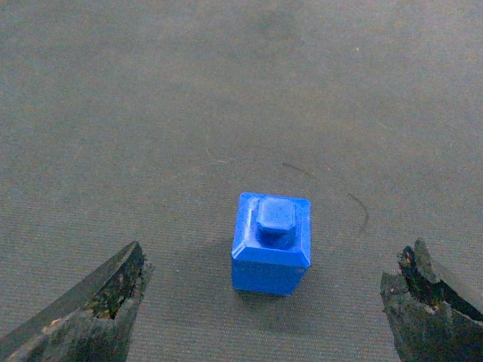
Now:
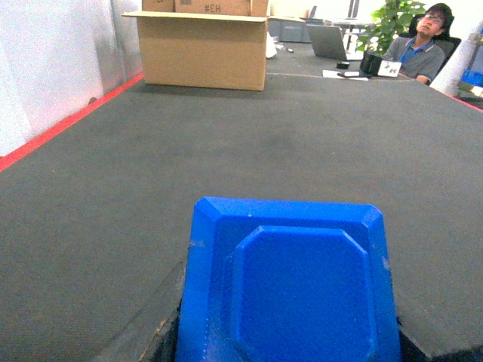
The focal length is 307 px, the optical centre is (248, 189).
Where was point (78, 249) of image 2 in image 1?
out of view
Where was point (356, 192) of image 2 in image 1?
[381, 131]
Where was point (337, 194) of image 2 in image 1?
[349, 135]
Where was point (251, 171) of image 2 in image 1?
[218, 82]
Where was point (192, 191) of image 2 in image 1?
[111, 122]
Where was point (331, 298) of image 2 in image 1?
moved
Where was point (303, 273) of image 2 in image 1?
moved
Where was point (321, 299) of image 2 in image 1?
moved
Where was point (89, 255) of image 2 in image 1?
out of view
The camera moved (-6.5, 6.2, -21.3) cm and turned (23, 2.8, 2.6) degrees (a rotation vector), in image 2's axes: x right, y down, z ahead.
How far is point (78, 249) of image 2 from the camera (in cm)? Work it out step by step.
Match in image 1: out of view, so can't triangulate
Depth: about 40.7 cm
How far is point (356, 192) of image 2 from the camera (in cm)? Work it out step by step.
Match in image 1: (381, 131)
Lens distortion: small
Without the rotation = (381, 131) rotated by (-23, -2.8, -2.6) degrees = (364, 250)
Parallax in y = 250 - 192 = 58 px
Pixels from centre = 250 - 189 = 61 px
Depth = (focal length * move down - pixels from centre * move ahead) / parallax = (307 * 6.2 - 61 * (-21.3)) / 58 = (1903.4 - (-1299.3)) / 58 = 3202.7 / 58 = 55.2 cm
